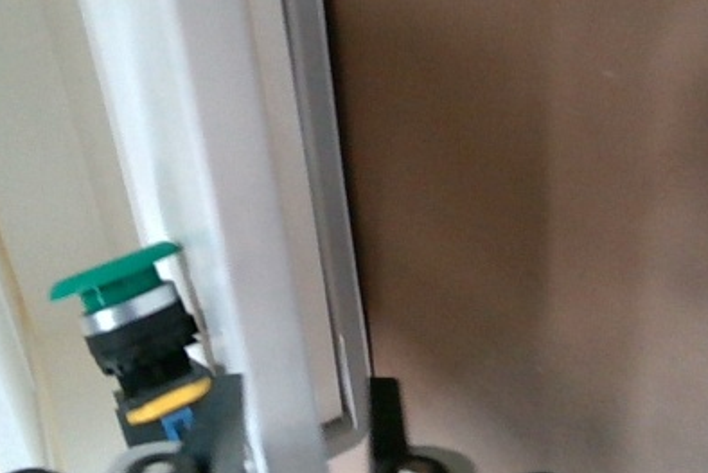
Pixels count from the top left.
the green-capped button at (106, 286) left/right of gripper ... left
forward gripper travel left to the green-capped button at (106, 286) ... 36 mm
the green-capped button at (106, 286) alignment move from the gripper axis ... left by 58 mm, up by 28 mm
